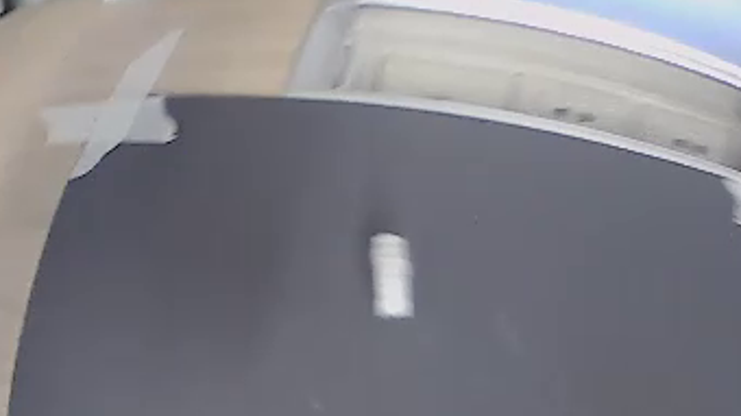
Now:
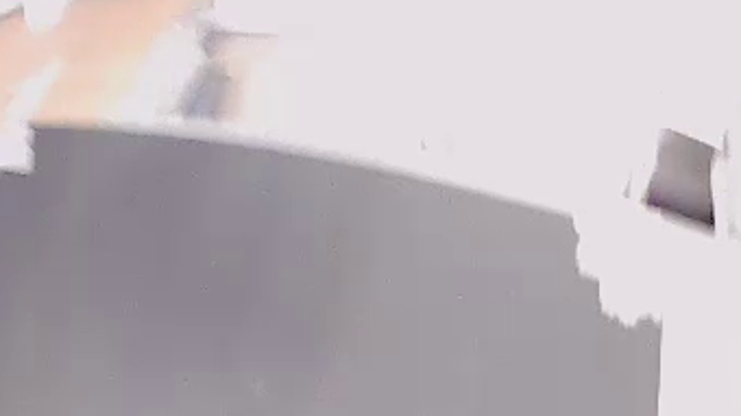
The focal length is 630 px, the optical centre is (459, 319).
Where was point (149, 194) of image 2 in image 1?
[348, 164]
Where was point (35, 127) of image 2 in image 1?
[169, 96]
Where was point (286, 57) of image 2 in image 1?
[442, 30]
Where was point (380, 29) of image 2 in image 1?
[530, 8]
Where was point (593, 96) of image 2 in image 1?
[712, 75]
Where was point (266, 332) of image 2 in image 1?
[509, 291]
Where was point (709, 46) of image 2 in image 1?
out of view
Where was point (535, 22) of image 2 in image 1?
[668, 11]
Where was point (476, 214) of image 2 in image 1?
[660, 181]
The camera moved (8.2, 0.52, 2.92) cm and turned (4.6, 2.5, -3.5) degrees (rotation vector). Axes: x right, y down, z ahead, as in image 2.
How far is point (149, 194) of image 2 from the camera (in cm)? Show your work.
In image 1: (348, 164)
Lens distortion: too large to triangulate
Estimated depth ~ 23.6 cm
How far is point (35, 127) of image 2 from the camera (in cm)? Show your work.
In image 1: (169, 96)
Lens distortion: too large to triangulate
Estimated depth ~ 23.8 cm
